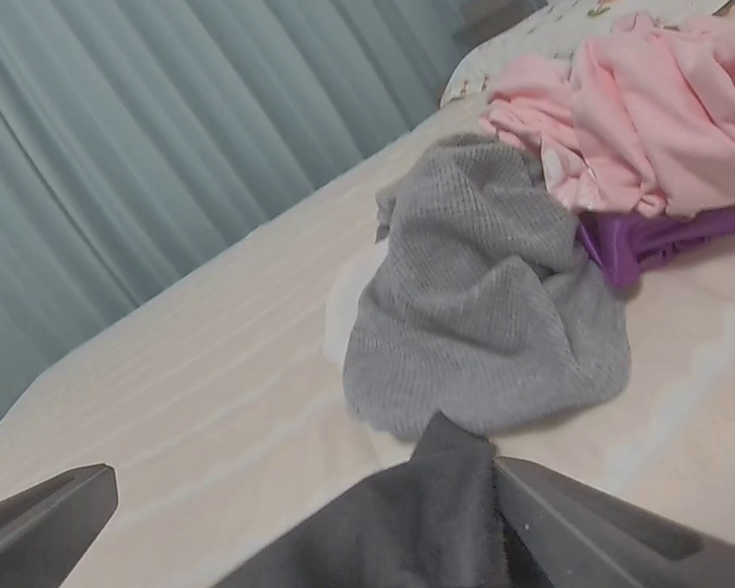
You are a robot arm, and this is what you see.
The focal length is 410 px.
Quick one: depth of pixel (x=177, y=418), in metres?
0.350 metres from the camera.
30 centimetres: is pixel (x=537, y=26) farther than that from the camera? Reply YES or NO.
YES
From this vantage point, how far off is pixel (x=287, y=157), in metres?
Roughly 1.316 metres from the viewpoint.
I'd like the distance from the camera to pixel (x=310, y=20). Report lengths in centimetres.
It's 118.2 centimetres away.
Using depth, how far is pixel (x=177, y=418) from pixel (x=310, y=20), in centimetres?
approx 132.4 centimetres
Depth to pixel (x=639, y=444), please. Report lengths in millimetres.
Its depth is about 143 millimetres.
